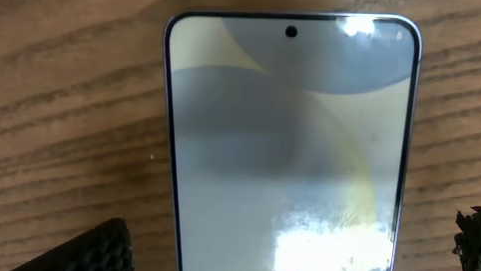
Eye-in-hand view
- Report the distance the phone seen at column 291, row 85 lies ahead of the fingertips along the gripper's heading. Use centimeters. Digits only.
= 2.1
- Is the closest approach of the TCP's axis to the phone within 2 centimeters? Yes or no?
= No.
